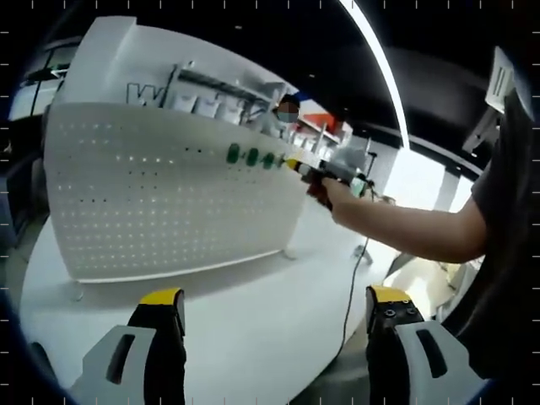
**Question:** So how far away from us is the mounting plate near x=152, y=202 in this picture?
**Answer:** The depth is 28.6 cm.

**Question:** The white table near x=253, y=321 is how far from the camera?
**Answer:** Looks like 34.1 cm.

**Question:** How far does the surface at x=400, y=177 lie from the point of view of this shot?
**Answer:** 427.0 cm from the camera.

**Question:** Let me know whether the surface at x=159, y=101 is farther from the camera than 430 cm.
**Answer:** nope

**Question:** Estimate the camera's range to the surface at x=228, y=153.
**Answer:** It's roughly 35.4 cm from the lens.

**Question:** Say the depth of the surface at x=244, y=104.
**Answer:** The surface at x=244, y=104 sits about 271.0 cm away.

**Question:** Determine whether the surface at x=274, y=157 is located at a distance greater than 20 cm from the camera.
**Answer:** yep

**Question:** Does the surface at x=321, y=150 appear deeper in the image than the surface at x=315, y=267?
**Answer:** yep

